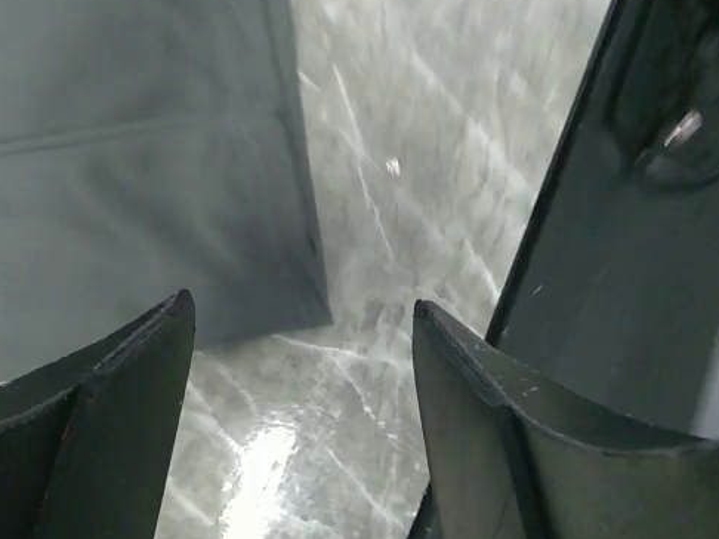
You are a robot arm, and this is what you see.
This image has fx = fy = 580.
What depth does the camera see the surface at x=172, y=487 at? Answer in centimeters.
23
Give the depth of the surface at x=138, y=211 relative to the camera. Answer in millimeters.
235
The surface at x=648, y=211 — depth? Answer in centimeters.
31
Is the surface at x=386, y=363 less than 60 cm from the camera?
yes
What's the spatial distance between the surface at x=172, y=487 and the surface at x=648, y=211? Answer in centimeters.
26
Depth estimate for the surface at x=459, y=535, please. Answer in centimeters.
10
